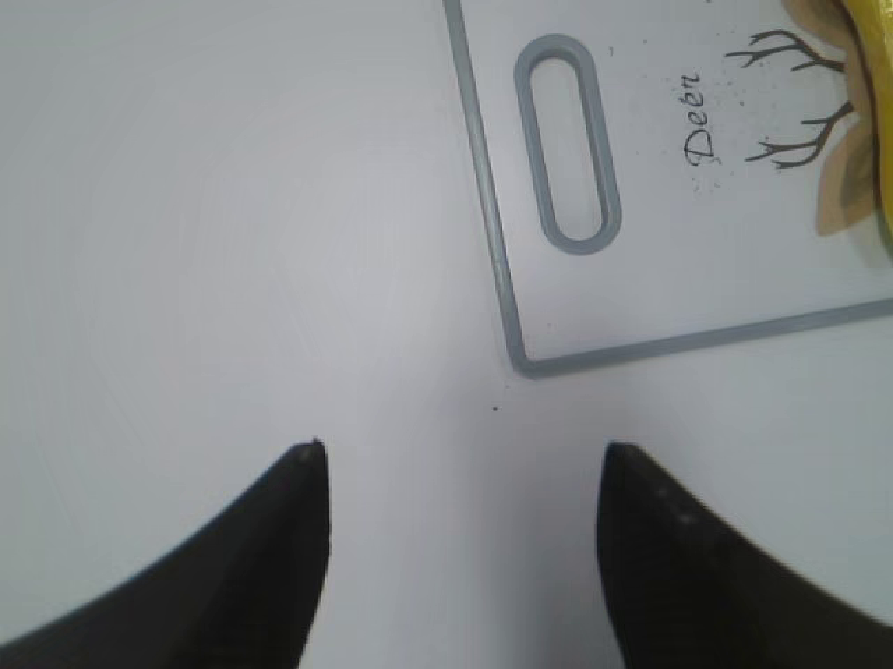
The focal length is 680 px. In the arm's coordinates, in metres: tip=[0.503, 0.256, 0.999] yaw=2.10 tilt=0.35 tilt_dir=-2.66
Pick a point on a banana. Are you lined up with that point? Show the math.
Banana: pixel (872, 21)
Spot straight below the gripper: (447, 373)
Gap right in the picture ≈ 0.194 m
Gap up in the picture ≈ 0.167 m
Picture right, in the arm's axes = (cos(yaw), sin(yaw)) = (cos(2.10), sin(2.10)) = (-0.505, 0.863)
Picture up, in the arm's axes = (-sin(yaw), cos(yaw)) = (-0.863, -0.505)
Move = gap right × picture right + gap up × picture up = 0.194 × (-0.505, 0.863) + 0.167 × (-0.863, -0.505) = (-0.242, 0.083) m
Goal = tip + move = (0.503, 0.256) + (-0.242, 0.083) = (0.261, 0.339) m
Length of the move = √((-0.242)² + 0.083²) = 0.256 m
Lined up (within 0.02 m)? 0.256 ≥ 0.02, so no
